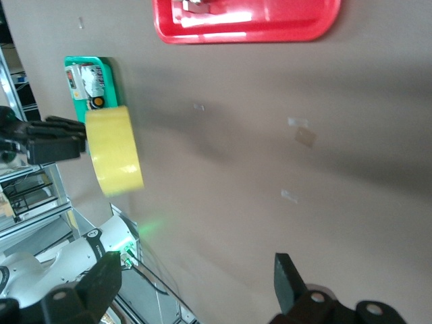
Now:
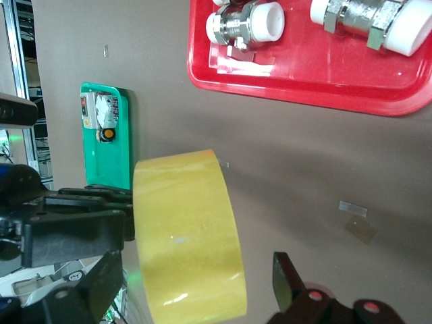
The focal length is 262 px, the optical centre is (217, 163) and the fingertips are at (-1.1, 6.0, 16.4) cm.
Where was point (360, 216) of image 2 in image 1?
[303, 127]
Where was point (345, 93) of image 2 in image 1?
[278, 27]
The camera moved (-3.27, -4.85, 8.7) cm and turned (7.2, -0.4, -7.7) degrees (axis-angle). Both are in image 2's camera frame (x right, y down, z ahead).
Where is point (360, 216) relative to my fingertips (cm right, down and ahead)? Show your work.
In image 1: (303, 127)
Lens distortion: small
Corrected for the turn = (303, 127) rotated by (-7.2, 0.4, 7.7) degrees = (306, 172)
Parallax in x = 306 − 360 = -54 px
Pixels from centre = 306 − 217 = 89 px
Depth = (focal length × move right − pixels from centre × move ahead) ÷ parallax = (262 × (-3.27) − 89 × 8.7) ÷ (-54) = (-856.74 − 774.3) ÷ (-54) = -1631.04 ÷ (-54) = 30.2 cm
Right of the camera = (x − centre x) × depth ÷ focal length = (360 − 217) × 30.2 ÷ 262 = 16.5 cm
Down from the camera = (y − centre y) × depth ÷ focal length = (216 − 163) × 30.2 ÷ 262 = 6.1 cm
From the fingertips = (right, down, depth) − fingertips = (16.5, 6.1, 30.2) − (-1.1, 6.0, 16.4) = (17.6, 0.1, 13.8) cm
Between the fingers? no
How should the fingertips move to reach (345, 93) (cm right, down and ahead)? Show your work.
In image 1: (278, 27)
Lens distortion: small
Corrected for the turn = (278, 27) rotated by (-7.2, 0.4, 7.7) degrees = (291, 75)
Parallax in x = 291 − 345 = -54 px
Pixels from centre = 291 − 217 = 74 px
Depth = (focal length × move right − pixels from centre × move ahead) ÷ parallax = (262 × (-3.27) − 74 × 8.7) ÷ (-54) = (-856.74 − 643.8) ÷ (-54) = -1500.54 ÷ (-54) = 27.8 cm
Right of the camera = (x − centre x) × depth ÷ focal length = (345 − 217) × 27.8 ÷ 262 = 13.6 cm
Down from the camera = (y − centre y) × depth ÷ focal length = (93 − 163) × 27.8 ÷ 262 = -7.4 cm
From the fingertips = (right, down, depth) − fingertips = (13.6, -7.4, 27.8) − (-1.1, 6.0, 16.4) = (14.7, -13.4, 11.4) cm
Between the fingers? no
